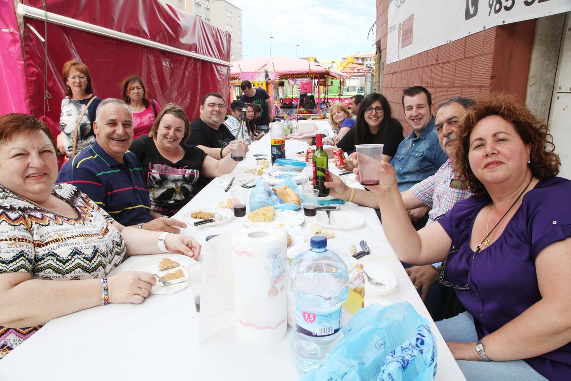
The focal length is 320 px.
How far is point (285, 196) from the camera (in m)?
2.215
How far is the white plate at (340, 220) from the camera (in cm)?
194.2
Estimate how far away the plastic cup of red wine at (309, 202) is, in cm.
205.1
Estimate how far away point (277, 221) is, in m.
1.935
